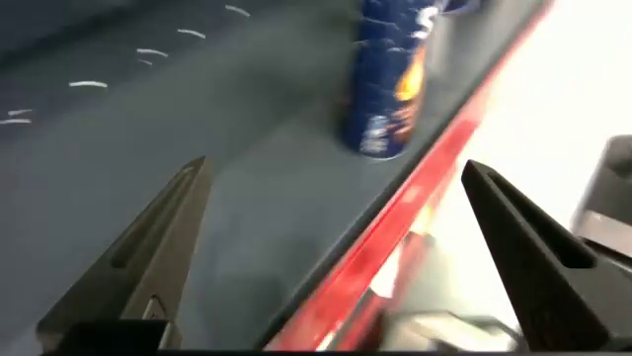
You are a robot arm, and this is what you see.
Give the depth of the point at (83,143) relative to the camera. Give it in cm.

around 27.1 cm

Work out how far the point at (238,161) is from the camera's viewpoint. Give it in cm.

around 26.1 cm

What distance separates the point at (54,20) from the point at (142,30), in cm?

around 6.8 cm

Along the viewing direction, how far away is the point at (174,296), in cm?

around 9.1 cm

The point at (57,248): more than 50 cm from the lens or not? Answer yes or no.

no

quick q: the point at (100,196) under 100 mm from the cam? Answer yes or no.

no

